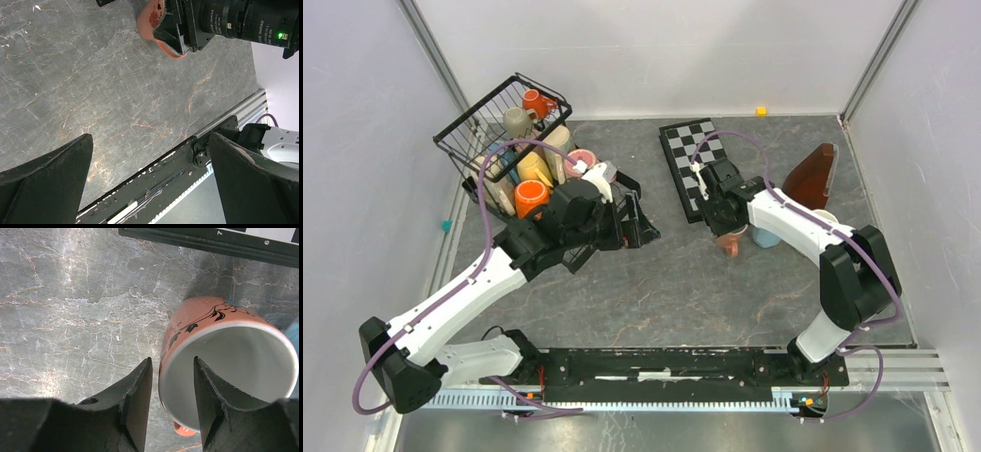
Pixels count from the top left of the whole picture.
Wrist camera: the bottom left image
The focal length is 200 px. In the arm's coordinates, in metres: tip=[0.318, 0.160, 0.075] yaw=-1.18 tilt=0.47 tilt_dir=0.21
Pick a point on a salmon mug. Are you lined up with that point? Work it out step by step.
Salmon mug: at (198, 314)
Where the gripper would land: (173, 362)
Error right in the picture ~ 0.014 m
Error up in the picture ~ 0.041 m
Picture right, in the arm's axes = (cos(yaw), sin(yaw)) = (cos(-1.18), sin(-1.18)) = (0.381, -0.925)
Picture up, in the arm's axes = (-sin(yaw), cos(yaw)) = (0.925, 0.381)
Move = error right * picture right + error up * picture up = 0.014 * (0.381, -0.925) + 0.041 * (0.925, 0.381) = (0.043, 0.003) m
Target = tip + move = (0.318, 0.160) + (0.043, 0.003) = (0.361, 0.163) m
Length of the move = sqrt(0.043**2 + 0.003**2) = 0.043 m
Lined up (within 0.02 m)? 0.043 >= 0.02, so no
